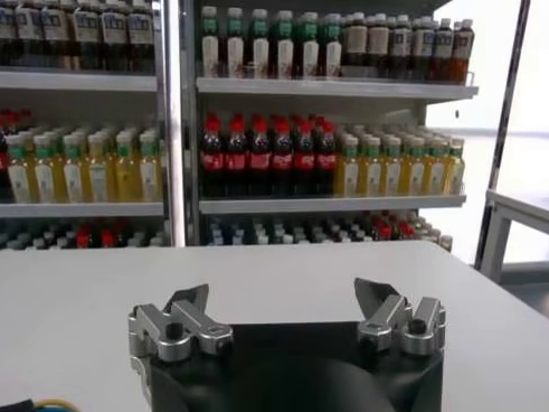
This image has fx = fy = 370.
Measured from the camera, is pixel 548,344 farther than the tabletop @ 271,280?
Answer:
No
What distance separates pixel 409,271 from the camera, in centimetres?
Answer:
54.7 cm
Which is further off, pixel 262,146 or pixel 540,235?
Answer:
Pixel 540,235
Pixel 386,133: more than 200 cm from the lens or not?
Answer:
No
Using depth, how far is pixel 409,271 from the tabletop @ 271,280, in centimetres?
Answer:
20.9 cm
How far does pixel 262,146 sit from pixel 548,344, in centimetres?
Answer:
87.5 cm
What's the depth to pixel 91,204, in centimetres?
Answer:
108.1 cm
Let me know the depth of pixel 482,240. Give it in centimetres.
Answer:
119.3 cm
